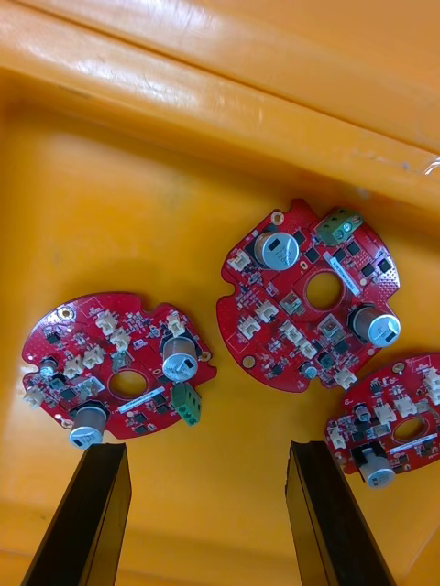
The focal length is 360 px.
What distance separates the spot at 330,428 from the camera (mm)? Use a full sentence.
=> The spot at 330,428 sits 193 mm from the camera.
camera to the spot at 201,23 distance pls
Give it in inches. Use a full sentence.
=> Seen from the camera, the spot at 201,23 lies at a depth of 3.5 in.
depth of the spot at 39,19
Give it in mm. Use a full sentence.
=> The distance from the camera to the spot at 39,19 is 89 mm.
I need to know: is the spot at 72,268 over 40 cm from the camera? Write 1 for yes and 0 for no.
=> 0
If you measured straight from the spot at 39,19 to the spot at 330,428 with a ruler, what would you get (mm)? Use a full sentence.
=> distance from the spot at 39,19 to the spot at 330,428 is roughly 208 mm
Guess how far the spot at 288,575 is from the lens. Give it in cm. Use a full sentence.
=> The spot at 288,575 has a depth from the camera of 24.1 cm.
